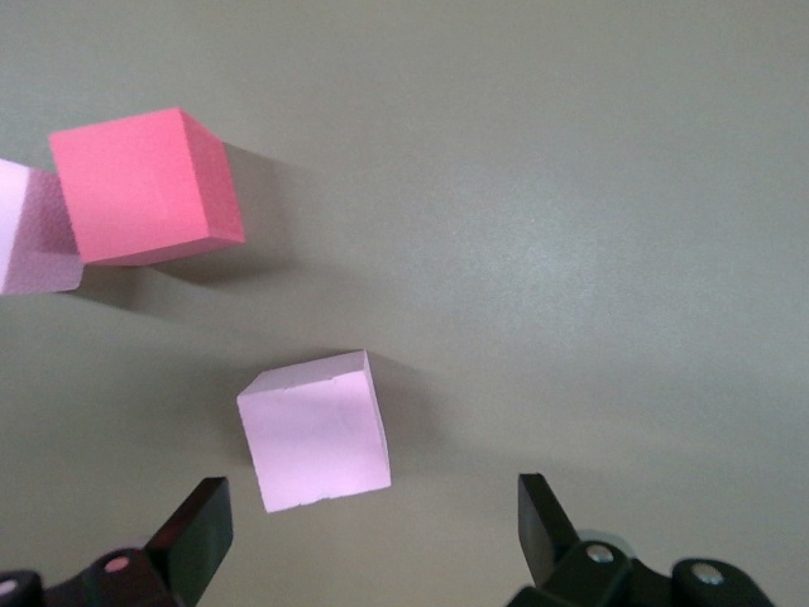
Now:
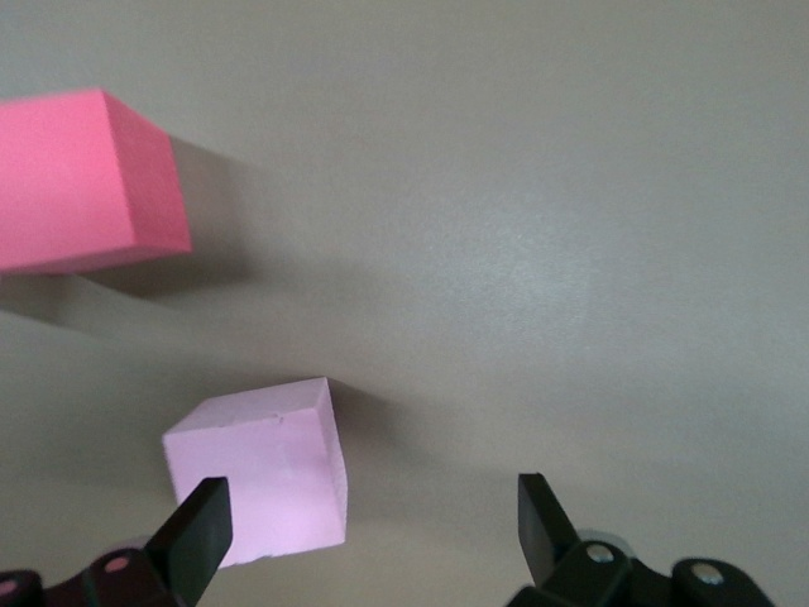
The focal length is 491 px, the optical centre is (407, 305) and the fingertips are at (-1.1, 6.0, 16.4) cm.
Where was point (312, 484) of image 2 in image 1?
[362, 437]
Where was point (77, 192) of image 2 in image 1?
[160, 194]
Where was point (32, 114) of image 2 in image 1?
[123, 131]
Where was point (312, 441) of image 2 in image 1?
[361, 401]
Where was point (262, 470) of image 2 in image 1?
[320, 424]
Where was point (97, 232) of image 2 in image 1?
[177, 227]
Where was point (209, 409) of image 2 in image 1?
[271, 376]
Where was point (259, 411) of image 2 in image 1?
[315, 376]
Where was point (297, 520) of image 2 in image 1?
[350, 467]
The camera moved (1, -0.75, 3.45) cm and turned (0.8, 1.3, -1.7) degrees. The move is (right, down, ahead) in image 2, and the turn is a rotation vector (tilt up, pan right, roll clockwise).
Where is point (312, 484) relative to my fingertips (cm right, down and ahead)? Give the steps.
Same point in image 1: (362, 437)
Lens distortion: small
Without the rotation = (362, 437) rotated by (-0.8, -1.3, 1.7) degrees = (347, 443)
Shift in y = 443 - 484 = -41 px
Pixels from centre = 443 - 305 = 138 px
Depth = (focal length · move down - pixels from centre · move ahead) / shift = (491 · (-0.75) - 138 · 3.45) / (-41) = (-368.25 - 476.1) / (-41) = -844.35 / (-41) = 20.6 cm
Right of the camera = (x - centre x) · depth / focal length = (312 - 407) · 20.6 / 491 = -4.0 cm
Down from the camera = (y - centre y) · depth / focal length = (484 - 305) · 20.6 / 491 = 7.5 cm
Offset = (right, down, depth) - fingertips = (-4.0, 7.5, 20.6) - (-1.1, 6.0, 16.4) = (-2.9, 1.5, 4.2) cm
Between the fingers? no
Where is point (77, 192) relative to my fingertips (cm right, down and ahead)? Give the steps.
Same point in image 1: (160, 194)
Lens distortion: small
Without the rotation = (160, 194) rotated by (-0.8, -1.3, 1.7) degrees = (150, 192)
Shift in x = 150 - 77 = 73 px
Pixels from centre = 150 - 407 = -257 px
Depth = (focal length · move right - pixels from centre · move ahead) / shift = (491 · 1 - (-257) · 3.45) / 73 = (491 - (-886.65)) / 73 = 1377.65 / 73 = 18.9 cm
Right of the camera ≈ -12.9 cm
Down from the camera ≈ -4.4 cm
Offset = (right, down, depth) - fingertips = (-12.9, -4.4, 18.9) - (-1.1, 6.0, 16.4) = (-11.8, -10.4, 2.5) cm
Between the fingers? no
